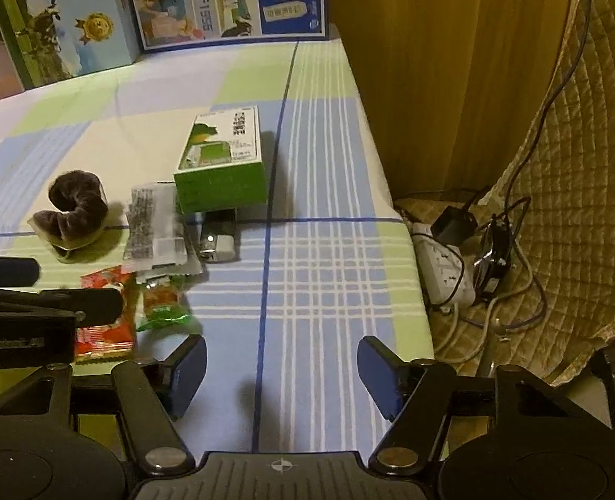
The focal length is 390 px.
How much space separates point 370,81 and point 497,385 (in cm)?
67.5

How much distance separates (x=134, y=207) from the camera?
25.3cm

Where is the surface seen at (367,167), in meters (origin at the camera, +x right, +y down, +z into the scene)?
(0.049, -0.065, 0.309)

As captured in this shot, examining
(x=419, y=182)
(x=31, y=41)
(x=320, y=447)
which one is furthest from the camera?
(x=419, y=182)

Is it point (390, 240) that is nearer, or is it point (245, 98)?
point (390, 240)

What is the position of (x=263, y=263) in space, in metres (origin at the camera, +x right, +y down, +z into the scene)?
(-0.028, 0.009, 0.250)

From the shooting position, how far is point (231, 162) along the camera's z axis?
236 millimetres

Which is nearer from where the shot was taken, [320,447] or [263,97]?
[320,447]

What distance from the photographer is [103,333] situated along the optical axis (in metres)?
0.204

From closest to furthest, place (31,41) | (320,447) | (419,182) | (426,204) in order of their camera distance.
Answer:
(320,447)
(31,41)
(426,204)
(419,182)

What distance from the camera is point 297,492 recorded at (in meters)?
0.050

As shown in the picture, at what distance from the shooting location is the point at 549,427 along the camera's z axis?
0.059 metres

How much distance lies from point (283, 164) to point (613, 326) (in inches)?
19.81

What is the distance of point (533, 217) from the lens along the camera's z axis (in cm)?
65.4

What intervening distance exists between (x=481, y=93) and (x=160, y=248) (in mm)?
699

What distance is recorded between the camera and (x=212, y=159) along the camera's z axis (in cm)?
24.2

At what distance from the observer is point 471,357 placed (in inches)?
20.70

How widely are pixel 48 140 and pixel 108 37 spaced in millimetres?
197

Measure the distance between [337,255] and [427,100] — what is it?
1.867 feet

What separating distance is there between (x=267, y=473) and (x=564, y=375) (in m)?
0.645

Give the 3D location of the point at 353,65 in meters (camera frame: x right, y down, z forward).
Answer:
(0.084, -0.322, 0.635)

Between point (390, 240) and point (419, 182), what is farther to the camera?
point (419, 182)

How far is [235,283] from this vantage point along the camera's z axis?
9.44 inches
